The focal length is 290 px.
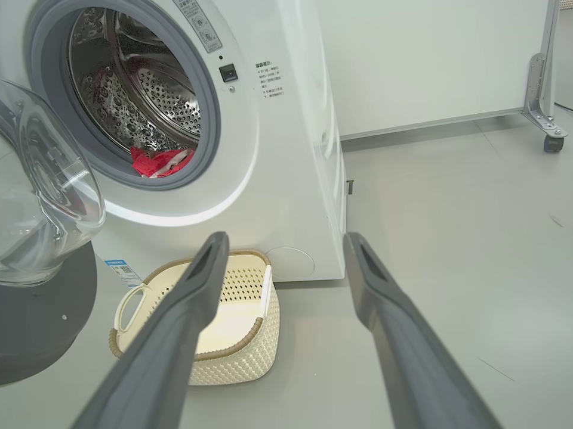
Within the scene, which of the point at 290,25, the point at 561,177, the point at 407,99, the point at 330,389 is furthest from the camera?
the point at 407,99

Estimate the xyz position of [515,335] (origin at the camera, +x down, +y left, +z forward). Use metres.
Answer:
(0.167, -0.316, 0.410)

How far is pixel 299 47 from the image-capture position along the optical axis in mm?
347

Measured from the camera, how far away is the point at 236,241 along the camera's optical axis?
51.7 cm

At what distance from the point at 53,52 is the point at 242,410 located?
0.607 meters

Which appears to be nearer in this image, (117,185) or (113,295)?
(117,185)

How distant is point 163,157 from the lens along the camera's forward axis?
515mm

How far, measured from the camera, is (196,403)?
0.451 meters

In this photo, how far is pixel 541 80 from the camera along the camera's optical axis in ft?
2.509

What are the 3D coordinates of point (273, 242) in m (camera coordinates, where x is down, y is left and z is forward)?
(0.048, 0.025, 0.505)

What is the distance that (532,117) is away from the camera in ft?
2.518

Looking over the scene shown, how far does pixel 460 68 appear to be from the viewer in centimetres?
77.7

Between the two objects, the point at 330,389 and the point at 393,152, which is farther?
the point at 393,152

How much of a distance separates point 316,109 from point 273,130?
0.097 metres

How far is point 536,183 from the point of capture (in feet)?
2.066

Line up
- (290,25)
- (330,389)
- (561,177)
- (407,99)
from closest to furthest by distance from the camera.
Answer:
(290,25), (330,389), (561,177), (407,99)

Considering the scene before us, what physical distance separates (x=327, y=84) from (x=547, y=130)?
55.0cm

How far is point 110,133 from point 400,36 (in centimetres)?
72.2

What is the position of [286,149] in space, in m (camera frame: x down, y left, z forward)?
(-0.085, 0.001, 0.390)

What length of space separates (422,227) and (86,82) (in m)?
0.707

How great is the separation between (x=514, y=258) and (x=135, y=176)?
0.660 metres

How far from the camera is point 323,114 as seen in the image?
0.503 m
